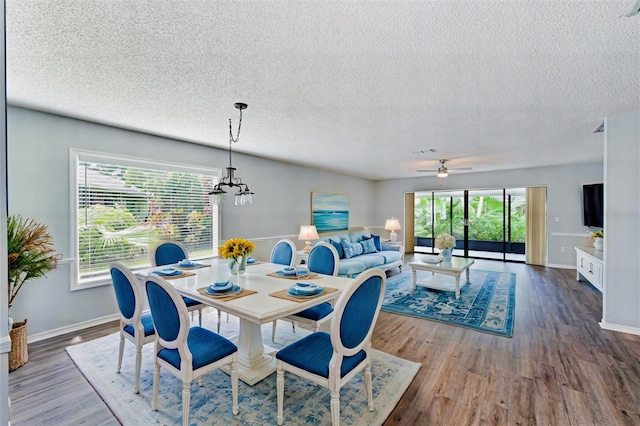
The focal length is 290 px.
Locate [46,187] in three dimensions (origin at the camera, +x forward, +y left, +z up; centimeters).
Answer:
(312, 298, 28)

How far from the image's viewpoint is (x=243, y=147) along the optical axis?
4.74 m

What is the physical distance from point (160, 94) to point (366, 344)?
276cm

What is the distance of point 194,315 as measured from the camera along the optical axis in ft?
12.8

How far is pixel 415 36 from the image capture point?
5.85 ft

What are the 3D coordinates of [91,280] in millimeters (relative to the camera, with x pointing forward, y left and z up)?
(3453, 2756, -814)

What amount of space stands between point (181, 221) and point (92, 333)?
5.66 ft

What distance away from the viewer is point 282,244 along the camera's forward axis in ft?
12.2

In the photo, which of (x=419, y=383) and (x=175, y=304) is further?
(x=419, y=383)

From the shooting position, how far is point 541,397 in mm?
2135

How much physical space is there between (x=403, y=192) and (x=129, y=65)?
796 cm

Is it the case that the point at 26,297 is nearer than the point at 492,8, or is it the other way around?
the point at 492,8

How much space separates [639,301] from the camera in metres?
3.20

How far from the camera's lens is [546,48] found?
1.91m

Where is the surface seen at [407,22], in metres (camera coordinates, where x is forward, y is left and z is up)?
(1.65, -0.50, 1.10)

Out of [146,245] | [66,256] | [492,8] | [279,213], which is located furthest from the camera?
[279,213]

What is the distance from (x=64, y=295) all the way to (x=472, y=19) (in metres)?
4.59

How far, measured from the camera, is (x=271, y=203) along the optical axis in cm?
578

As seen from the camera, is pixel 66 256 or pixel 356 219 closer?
pixel 66 256

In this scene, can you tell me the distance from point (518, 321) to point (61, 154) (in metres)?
5.79

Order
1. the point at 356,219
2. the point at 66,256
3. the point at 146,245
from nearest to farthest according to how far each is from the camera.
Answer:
1. the point at 66,256
2. the point at 146,245
3. the point at 356,219

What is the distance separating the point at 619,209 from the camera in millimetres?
3295

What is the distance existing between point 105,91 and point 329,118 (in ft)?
7.12
